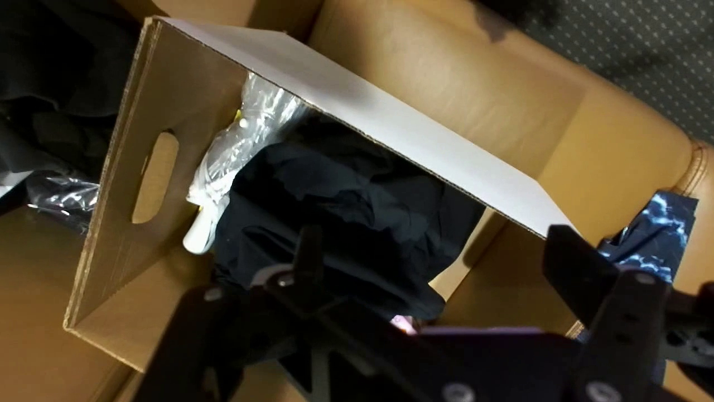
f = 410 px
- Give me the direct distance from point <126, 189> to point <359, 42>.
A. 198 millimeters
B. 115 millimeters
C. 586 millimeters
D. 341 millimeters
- D. 341 millimeters
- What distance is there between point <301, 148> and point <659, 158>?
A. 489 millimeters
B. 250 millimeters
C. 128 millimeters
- A. 489 millimeters
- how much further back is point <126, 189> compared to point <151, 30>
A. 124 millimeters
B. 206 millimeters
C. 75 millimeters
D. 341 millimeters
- C. 75 millimeters
